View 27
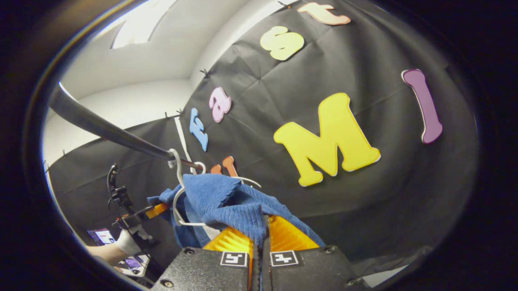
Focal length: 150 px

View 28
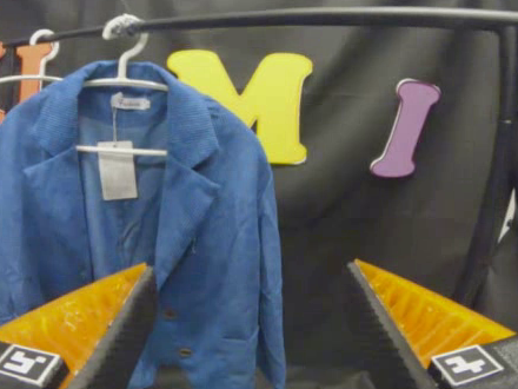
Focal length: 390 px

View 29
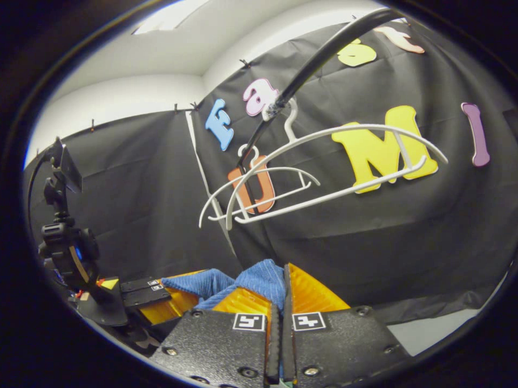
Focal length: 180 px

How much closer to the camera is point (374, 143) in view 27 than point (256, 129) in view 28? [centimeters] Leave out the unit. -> 53.8
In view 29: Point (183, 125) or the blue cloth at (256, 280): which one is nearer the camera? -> blue cloth at (256, 280)
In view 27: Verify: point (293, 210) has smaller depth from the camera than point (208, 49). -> yes
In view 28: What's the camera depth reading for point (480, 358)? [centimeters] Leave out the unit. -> 7.6
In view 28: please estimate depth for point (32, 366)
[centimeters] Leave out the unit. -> 7.3
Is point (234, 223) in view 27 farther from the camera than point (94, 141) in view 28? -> no
